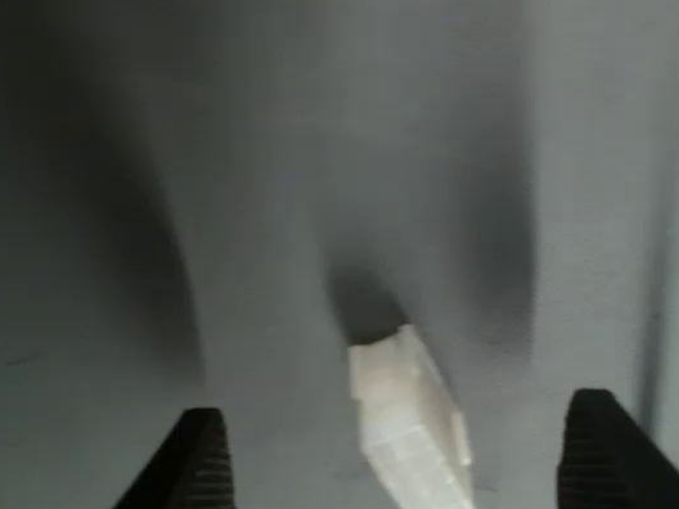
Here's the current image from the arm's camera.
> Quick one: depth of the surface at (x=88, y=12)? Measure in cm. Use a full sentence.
Relative to the camera, the surface at (x=88, y=12) sits at a depth of 10.9 cm.
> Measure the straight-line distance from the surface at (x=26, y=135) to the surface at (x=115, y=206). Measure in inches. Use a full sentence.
The actual distance between the surface at (x=26, y=135) and the surface at (x=115, y=206) is close to 0.6 in.
